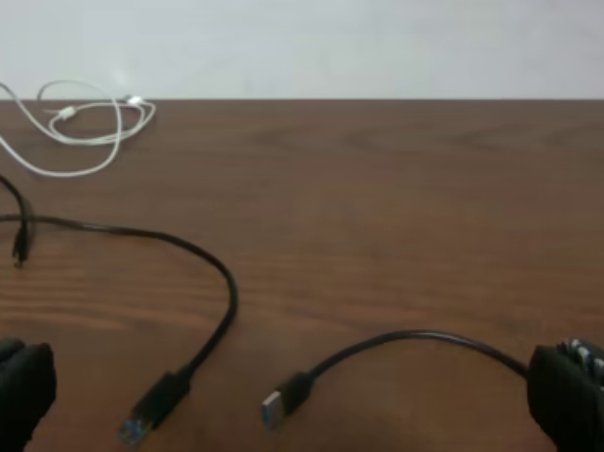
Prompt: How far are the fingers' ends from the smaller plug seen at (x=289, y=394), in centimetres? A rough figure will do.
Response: 19 cm

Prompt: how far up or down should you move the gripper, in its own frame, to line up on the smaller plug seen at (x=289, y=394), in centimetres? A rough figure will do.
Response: down by 14 cm

